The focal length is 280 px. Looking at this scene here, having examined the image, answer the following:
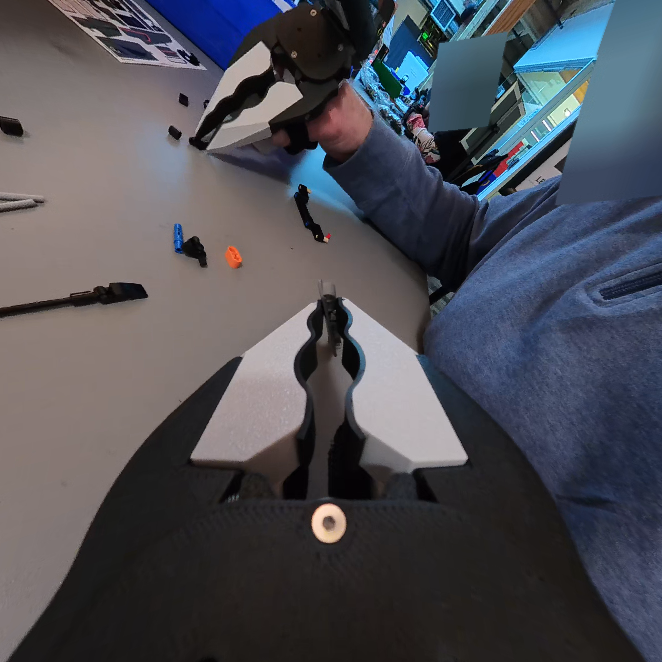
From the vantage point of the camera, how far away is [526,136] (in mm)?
4331

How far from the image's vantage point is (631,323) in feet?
0.585

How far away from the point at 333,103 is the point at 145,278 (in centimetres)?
26.9

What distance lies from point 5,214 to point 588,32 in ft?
22.143

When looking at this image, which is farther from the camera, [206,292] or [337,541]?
[206,292]

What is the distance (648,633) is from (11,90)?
0.460m

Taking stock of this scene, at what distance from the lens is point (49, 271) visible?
13.6cm

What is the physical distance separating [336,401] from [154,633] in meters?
0.169

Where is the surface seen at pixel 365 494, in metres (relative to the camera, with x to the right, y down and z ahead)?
(0.022, 0.104, 0.176)

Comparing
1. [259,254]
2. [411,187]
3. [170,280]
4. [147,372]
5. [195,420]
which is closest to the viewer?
[195,420]

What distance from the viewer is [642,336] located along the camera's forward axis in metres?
0.172

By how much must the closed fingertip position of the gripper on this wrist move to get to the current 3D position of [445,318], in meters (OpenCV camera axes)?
(0.128, 0.001, 0.159)

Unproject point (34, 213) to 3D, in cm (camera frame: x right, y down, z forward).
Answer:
(-15.6, -6.1, 14.6)

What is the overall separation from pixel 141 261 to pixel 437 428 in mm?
185

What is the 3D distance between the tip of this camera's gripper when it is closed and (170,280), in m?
0.104

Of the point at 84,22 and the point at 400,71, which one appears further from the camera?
the point at 400,71

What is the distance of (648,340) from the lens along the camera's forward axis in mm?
169

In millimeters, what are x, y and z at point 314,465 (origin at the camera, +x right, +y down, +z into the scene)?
(-10, 81, 167)

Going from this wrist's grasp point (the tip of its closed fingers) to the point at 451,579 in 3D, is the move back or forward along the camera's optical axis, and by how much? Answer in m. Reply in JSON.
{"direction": "back", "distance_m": 0.109}

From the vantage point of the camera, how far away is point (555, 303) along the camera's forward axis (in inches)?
8.91

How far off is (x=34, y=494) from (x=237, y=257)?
16.2 cm

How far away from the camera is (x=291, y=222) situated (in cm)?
29.8

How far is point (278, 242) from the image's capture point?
264mm

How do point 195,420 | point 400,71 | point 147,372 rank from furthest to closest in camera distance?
point 400,71, point 147,372, point 195,420

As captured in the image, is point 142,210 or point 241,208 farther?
point 241,208

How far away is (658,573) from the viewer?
0.134m

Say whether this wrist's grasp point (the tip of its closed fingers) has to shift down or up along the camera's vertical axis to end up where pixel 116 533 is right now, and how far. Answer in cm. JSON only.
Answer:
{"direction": "down", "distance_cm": 5.3}
